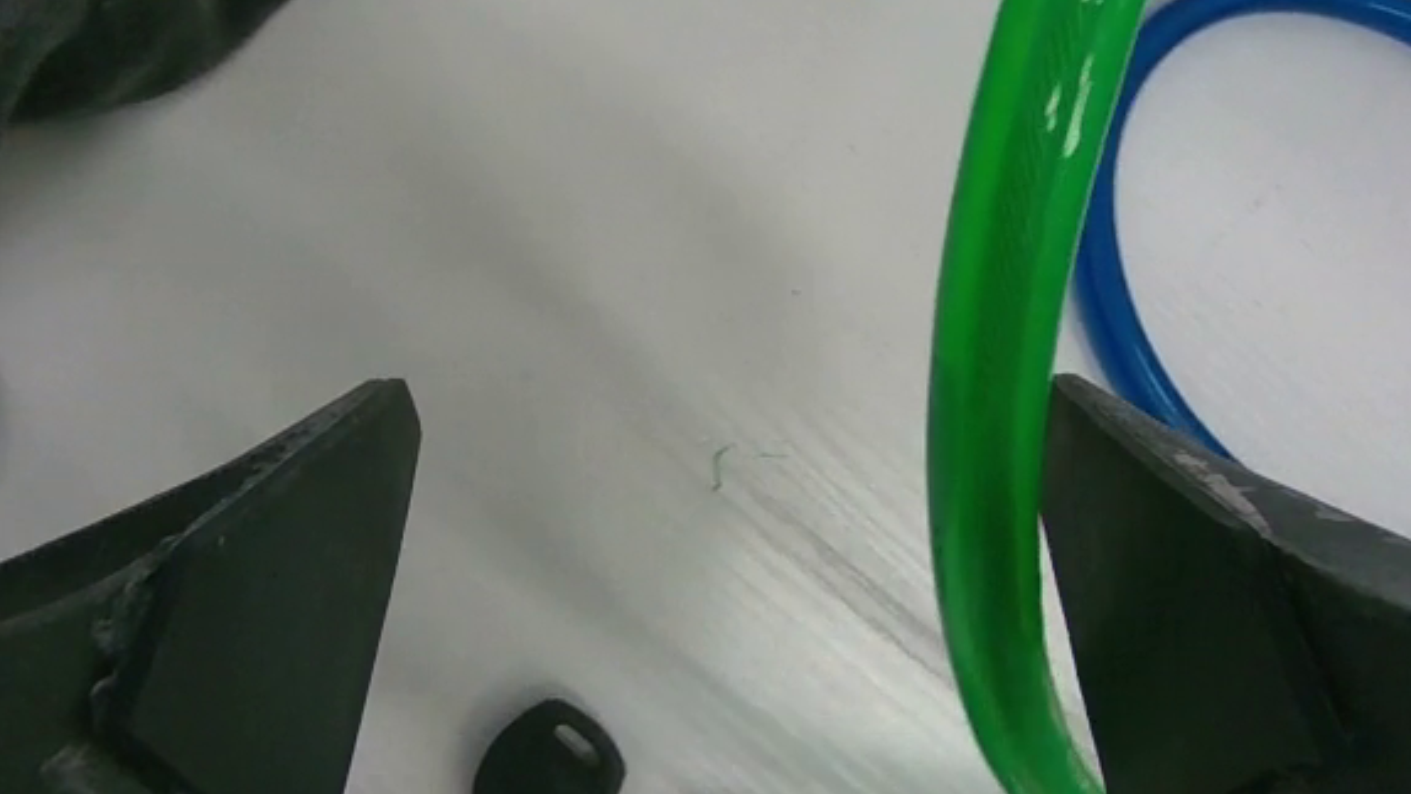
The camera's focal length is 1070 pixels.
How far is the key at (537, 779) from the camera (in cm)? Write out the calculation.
True size ≈ 2.8 cm
Opposite edges: (478, 770), (618, 792)
Apparent size = sqrt((618 - 478)^2 + (792 - 770)^2) = 142 px
Depth = focal length * true size / apparent size = 1070 * 2.8 / 142 = 21.1 cm
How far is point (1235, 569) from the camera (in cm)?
8.8
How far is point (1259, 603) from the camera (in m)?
0.08
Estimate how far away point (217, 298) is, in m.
0.22
